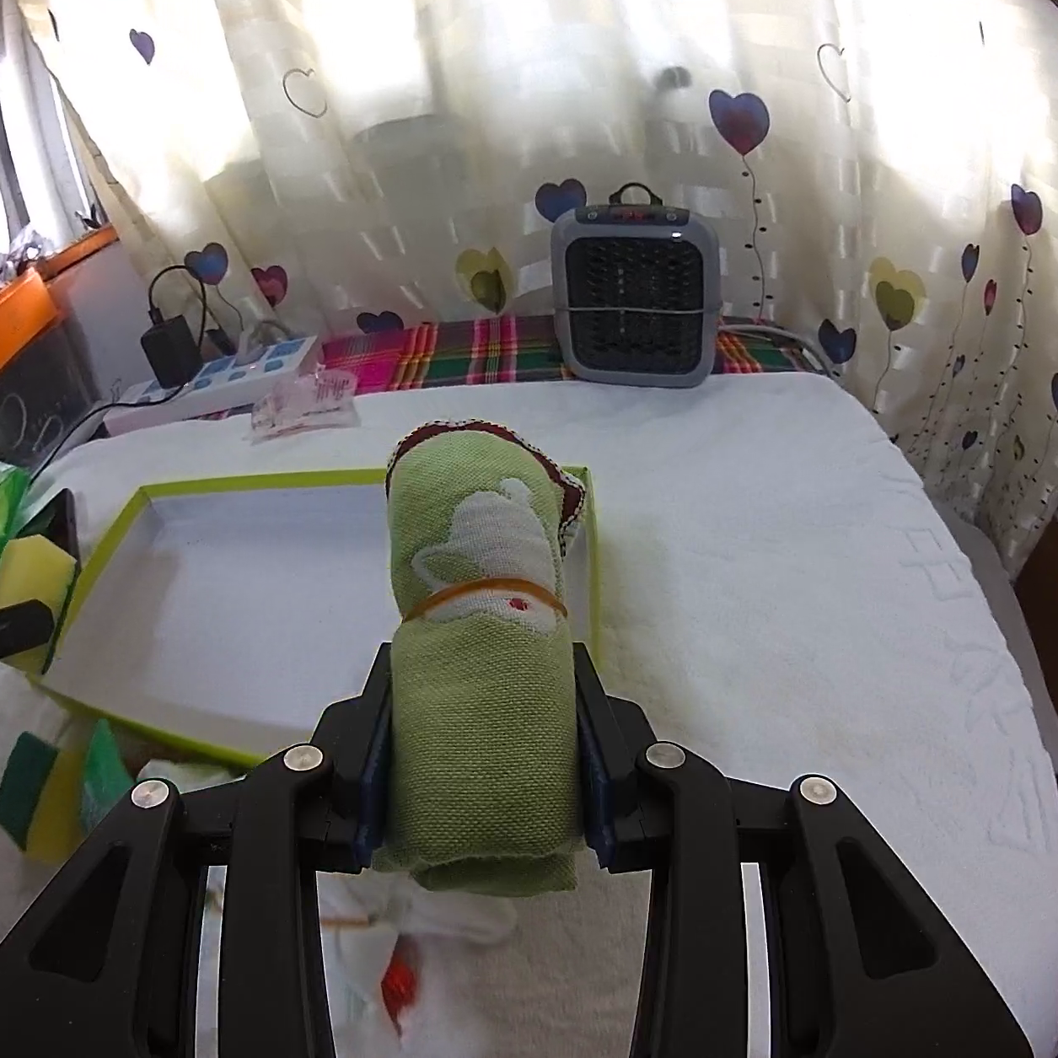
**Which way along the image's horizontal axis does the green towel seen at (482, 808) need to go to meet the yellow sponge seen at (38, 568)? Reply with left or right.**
Left

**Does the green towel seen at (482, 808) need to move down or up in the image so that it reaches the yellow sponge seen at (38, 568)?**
Up

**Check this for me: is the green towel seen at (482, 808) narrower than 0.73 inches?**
No

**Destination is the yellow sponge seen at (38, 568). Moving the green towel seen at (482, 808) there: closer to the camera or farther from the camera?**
Farther

